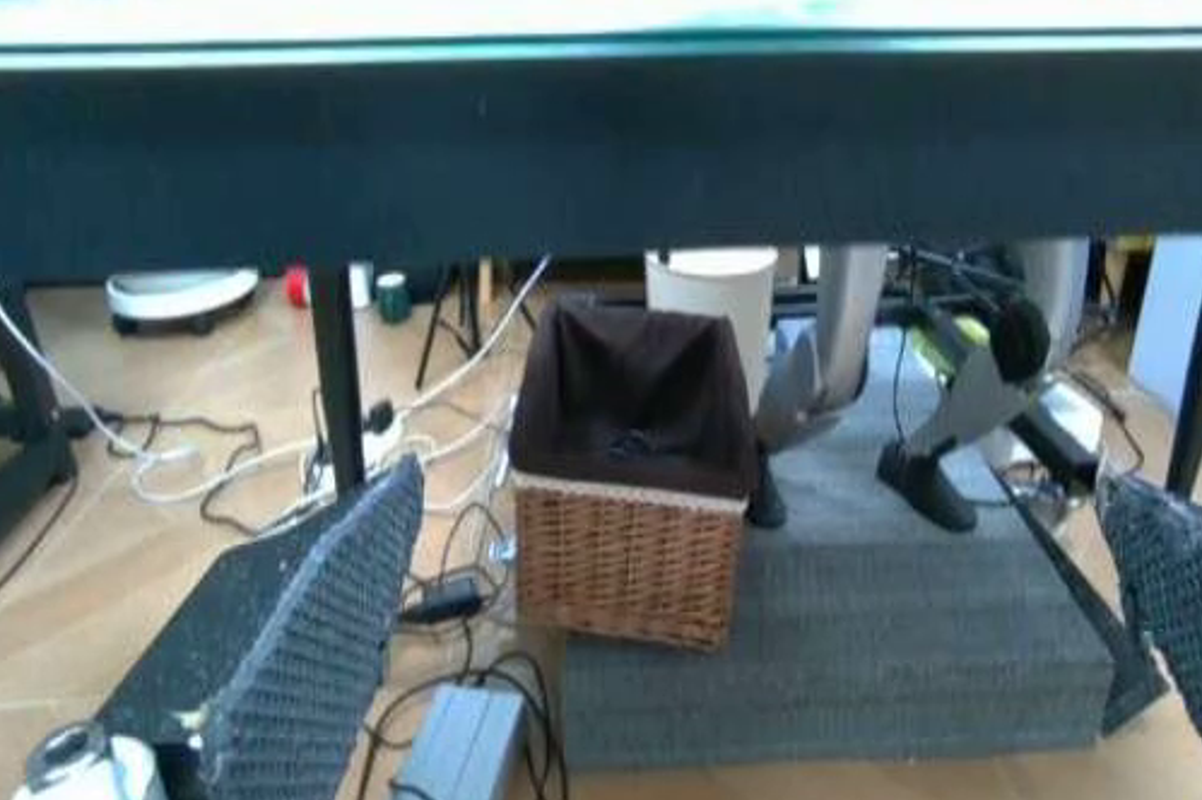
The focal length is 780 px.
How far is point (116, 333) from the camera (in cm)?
225.0
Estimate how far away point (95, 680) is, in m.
1.22
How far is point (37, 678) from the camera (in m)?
1.22
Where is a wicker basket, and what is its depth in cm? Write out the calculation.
Location: (615, 562)
Edge pixels: (519, 549), (732, 576)
Size in the image = √((732 − 519)² + (576 − 549)²) = 215 px
True size ≈ 28.7 cm
Depth = focal length × true size ÷ size in the image = 780 × 28.7 ÷ 215 = 104.1 cm
